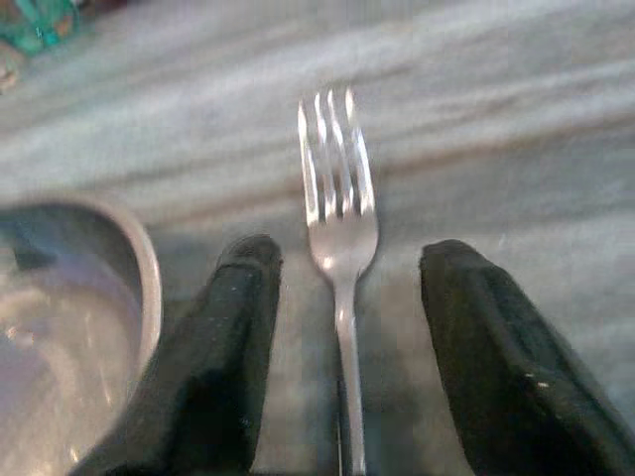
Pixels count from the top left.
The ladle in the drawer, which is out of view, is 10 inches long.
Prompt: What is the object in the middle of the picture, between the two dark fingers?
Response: It is a silver metal fork.

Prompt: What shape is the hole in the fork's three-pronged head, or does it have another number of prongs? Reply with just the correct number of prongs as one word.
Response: Four

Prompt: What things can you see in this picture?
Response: I can see a fork, part of a round metallic bowl or pot, a green object in the corner, and two dark gripper fingers on a grey streaked surface.

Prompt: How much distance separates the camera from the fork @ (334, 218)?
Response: 0.127 m

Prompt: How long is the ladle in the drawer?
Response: The ladle in the drawer is 10 inches long.

